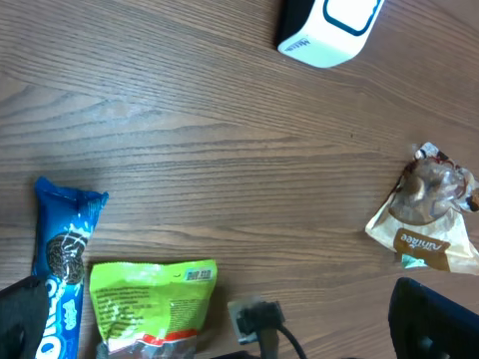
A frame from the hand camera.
1. how far sideways is the blue Oreo pack from the tool tip
Use inches. Leave out the unit. Positive means left.
4.7
2. distance left right from fingers to the green snack bag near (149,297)? Use inches. Leave out the unit. Use signs: + is left.
2.6
3. Estimate the gripper-frame move that brings the fingertips to the white barcode scanner. Use inches. Leave out the unit. Count left and down and forward as positive.
(-4.7, -2.8, 12.1)
4. With 10 in more along my pointing direction, would I still be short of the green snack bag?
no
5. How far is the green snack bag from the tool's pointing line, up or down, in the wrist camera image? Use inches. Leave out the unit. Positive means down.
7.0
6. How far does the hand have to reach forward to get level with the blue Oreo pack? Use inches. Leave out the unit.
6.5
